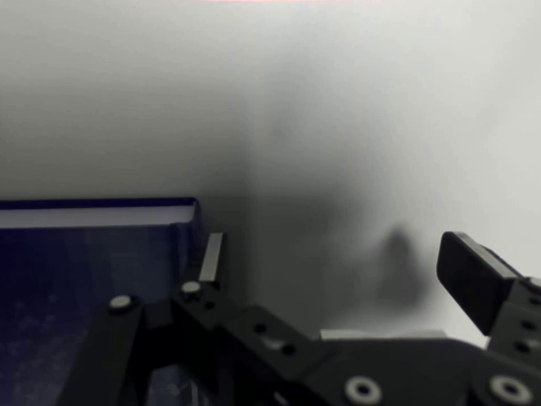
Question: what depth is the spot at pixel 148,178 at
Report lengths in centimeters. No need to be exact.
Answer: 18 centimeters or so.

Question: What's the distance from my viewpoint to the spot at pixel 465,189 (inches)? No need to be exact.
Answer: The spot at pixel 465,189 sits about 7 inches away.

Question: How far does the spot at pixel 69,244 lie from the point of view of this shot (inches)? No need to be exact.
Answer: Roughly 6 inches.

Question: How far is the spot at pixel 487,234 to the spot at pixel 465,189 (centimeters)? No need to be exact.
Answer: Roughly 3 centimeters.

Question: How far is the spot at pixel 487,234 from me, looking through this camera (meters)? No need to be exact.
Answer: 0.20 meters from the camera.

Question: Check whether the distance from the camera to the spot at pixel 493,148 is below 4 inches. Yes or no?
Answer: No.

